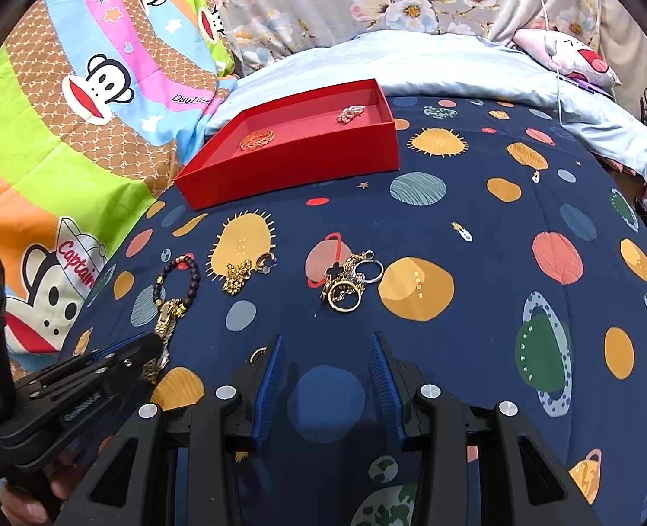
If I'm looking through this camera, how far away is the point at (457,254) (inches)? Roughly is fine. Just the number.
6
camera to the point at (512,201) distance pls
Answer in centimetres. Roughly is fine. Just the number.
18
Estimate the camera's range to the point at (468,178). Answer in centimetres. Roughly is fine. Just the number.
21
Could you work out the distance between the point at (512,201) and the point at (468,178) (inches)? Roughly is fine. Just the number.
2
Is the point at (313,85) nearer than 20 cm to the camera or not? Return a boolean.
False
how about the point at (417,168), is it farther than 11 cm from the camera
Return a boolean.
True
